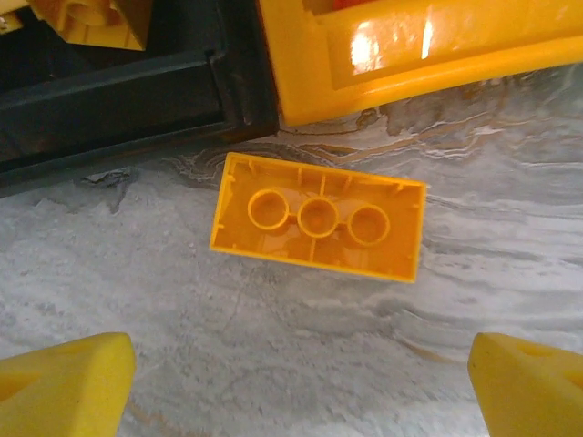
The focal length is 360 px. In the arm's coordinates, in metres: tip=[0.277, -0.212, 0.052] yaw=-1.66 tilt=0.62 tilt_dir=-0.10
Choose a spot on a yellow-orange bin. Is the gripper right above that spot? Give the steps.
Yellow-orange bin: pixel (410, 55)
Going straight down, the gripper lands at: (300, 334)
Error right in the picture ≈ 0.031 m
Error up in the picture ≈ 0.082 m
Picture right, in the arm's axes = (cos(yaw), sin(yaw)) = (cos(-1.66), sin(-1.66)) = (-0.089, -0.996)
Picture up, in the arm's axes = (-sin(yaw), cos(yaw)) = (0.996, -0.089)
Move = error right × picture right + error up × picture up = 0.031 × (-0.089, -0.996) + 0.082 × (0.996, -0.089) = (0.079, -0.038) m
Target = tip + move = (0.277, -0.212) + (0.079, -0.038) = (0.356, -0.250) m
Length of the move = √(0.079² + (-0.038)²) = 0.088 m
Lined up (within 0.02 m)? 0.088 ≥ 0.02, so no
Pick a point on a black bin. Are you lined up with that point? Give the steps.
Black bin: pixel (109, 100)
Going straight down, the gripper lands at: (300, 334)
Error right in the picture ≈ -0.053 m
Error up in the picture ≈ 0.069 m
Picture right, in the arm's axes = (cos(yaw), sin(yaw)) = (cos(-1.66), sin(-1.66)) = (-0.089, -0.996)
Picture up, in the arm's axes = (-sin(yaw), cos(yaw)) = (0.996, -0.089)
Move = error right × picture right + error up × picture up = -0.053 × (-0.089, -0.996) + 0.069 × (0.996, -0.089) = (0.073, 0.047) m
Target = tip + move = (0.277, -0.212) + (0.073, 0.047) = (0.350, -0.165) m
Length of the move = √(0.073² + 0.047²) = 0.087 m
Lined up (within 0.02 m)? 0.087 ≥ 0.02, so no
